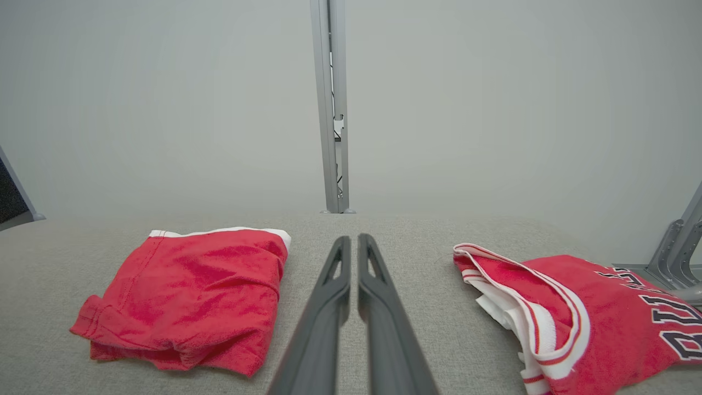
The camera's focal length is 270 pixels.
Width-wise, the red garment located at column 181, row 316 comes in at 16 cm.
